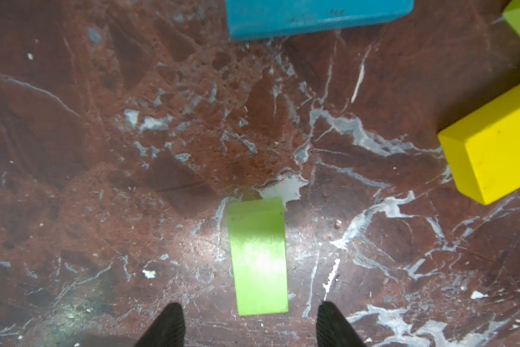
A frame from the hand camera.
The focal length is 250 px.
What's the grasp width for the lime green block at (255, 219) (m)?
0.023 m

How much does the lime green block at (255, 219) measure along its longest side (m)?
0.051 m

